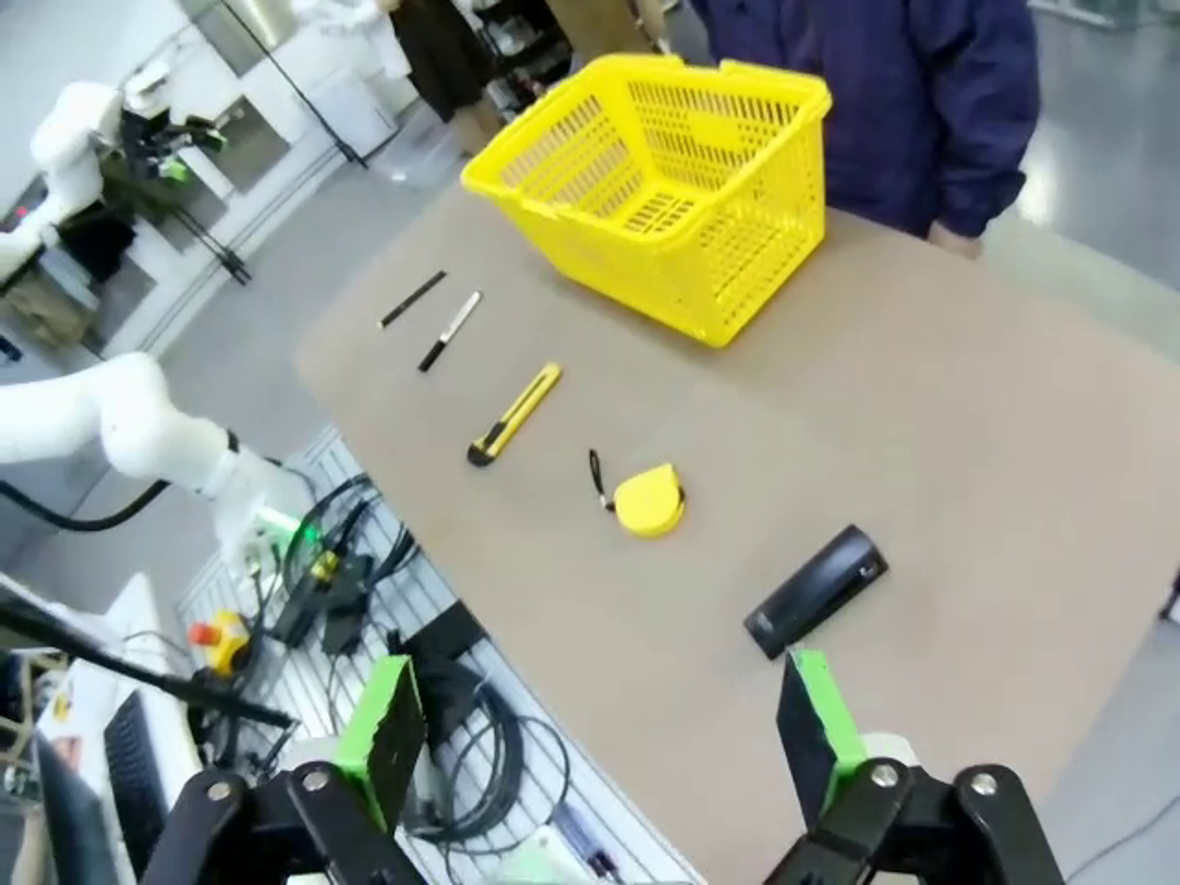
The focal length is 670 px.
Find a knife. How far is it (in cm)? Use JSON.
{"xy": [513, 415], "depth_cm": 73.4}
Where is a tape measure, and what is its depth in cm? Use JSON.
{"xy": [646, 500], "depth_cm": 58.7}
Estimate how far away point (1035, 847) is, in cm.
6.8
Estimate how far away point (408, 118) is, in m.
3.70
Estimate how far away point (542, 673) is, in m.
0.57
